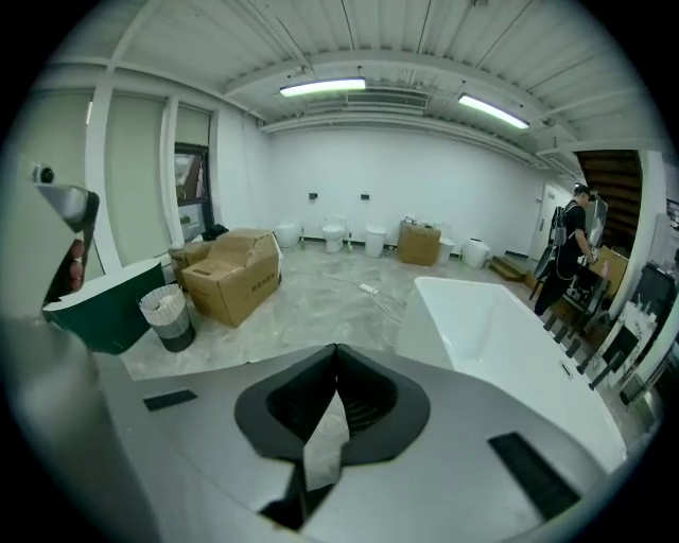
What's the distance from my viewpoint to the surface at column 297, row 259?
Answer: roughly 2.64 m
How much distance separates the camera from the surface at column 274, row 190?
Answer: roughly 3.33 m
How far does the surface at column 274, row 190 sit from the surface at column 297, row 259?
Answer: roughly 1.96 m
